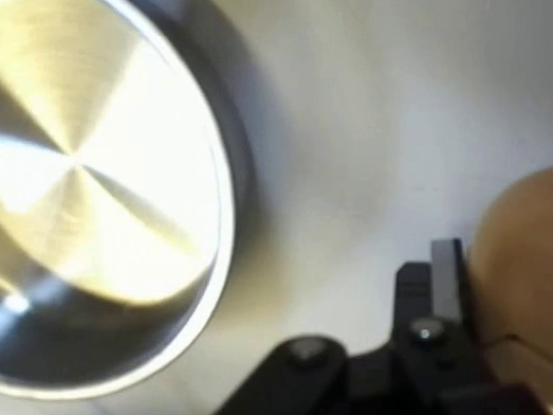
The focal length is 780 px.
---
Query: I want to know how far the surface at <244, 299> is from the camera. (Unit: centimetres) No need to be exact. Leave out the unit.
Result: 20
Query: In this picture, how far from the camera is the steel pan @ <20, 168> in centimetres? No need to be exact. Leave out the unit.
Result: 21
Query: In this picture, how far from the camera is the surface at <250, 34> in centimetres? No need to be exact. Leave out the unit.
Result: 18
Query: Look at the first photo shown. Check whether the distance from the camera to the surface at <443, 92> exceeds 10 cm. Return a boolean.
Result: true
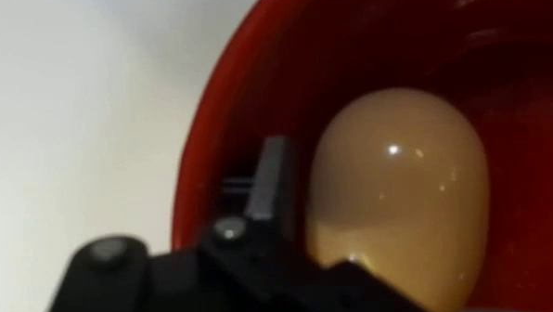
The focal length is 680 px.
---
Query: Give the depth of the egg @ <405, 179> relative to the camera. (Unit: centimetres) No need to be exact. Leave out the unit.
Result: 16
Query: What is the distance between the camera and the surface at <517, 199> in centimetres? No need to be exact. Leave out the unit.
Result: 19
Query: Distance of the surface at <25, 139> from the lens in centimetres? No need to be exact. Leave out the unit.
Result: 22
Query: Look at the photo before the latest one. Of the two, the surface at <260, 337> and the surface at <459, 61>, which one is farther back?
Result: surface at <260, 337>
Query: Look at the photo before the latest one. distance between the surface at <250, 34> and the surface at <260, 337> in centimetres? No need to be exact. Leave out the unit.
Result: 8
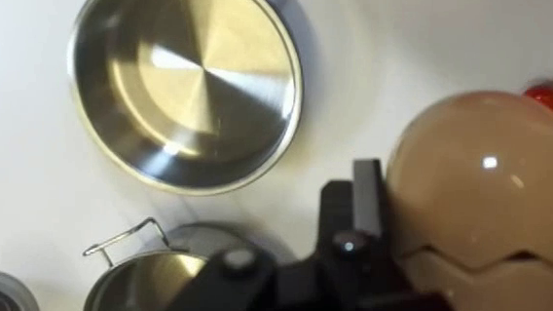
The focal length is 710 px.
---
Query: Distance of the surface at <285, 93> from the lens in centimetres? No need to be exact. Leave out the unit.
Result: 31
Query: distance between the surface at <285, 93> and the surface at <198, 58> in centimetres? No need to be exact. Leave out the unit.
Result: 4
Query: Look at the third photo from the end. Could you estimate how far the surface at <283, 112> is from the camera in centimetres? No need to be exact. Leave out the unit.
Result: 18
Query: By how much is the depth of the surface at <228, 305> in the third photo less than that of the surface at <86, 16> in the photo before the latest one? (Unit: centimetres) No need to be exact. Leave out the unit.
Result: 10
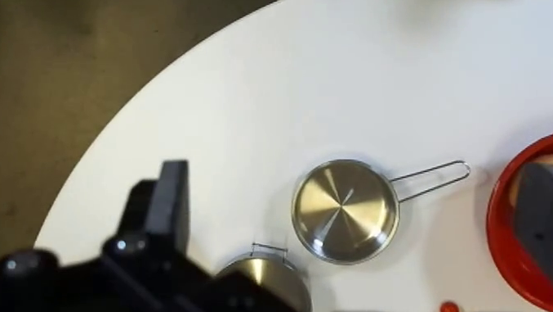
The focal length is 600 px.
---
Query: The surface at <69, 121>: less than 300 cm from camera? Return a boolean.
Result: true
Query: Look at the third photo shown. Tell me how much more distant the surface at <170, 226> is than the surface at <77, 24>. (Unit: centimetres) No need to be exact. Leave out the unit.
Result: 6
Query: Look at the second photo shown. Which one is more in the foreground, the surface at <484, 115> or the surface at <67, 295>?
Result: surface at <67, 295>
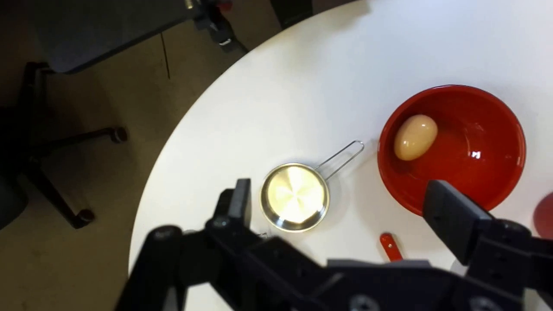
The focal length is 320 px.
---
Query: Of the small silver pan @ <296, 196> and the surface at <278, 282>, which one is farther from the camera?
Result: small silver pan @ <296, 196>
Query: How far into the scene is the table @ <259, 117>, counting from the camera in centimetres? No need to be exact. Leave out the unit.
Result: 48
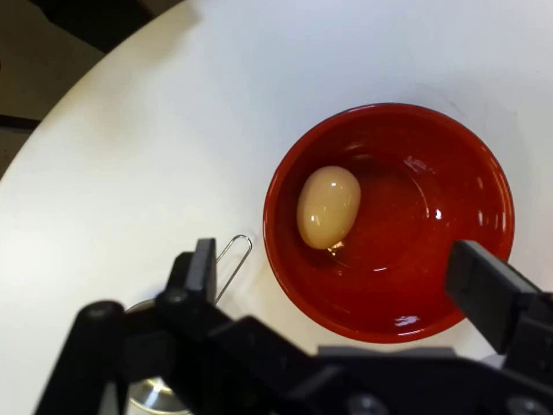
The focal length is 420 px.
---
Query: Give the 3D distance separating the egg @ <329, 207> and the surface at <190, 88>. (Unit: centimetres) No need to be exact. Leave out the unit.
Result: 15
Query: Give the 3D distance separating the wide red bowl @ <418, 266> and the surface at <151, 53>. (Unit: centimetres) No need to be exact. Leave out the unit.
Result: 28
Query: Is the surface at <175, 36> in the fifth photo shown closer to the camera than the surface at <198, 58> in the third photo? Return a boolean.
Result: false
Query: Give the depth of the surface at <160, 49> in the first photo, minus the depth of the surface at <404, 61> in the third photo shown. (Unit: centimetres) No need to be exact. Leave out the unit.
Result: -14
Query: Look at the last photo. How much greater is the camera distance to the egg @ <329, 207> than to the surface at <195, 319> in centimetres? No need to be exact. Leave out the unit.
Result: 22
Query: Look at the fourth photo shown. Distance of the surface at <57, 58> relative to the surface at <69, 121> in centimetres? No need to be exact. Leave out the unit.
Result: 15
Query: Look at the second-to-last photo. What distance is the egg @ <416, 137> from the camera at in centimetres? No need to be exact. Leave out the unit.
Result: 42
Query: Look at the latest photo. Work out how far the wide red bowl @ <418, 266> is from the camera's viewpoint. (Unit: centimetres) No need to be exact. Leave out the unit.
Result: 34
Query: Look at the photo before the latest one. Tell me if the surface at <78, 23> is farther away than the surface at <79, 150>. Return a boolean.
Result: false
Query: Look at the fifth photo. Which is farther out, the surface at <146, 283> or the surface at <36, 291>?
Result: surface at <36, 291>
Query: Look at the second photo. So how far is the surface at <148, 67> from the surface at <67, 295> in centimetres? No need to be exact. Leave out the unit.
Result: 11
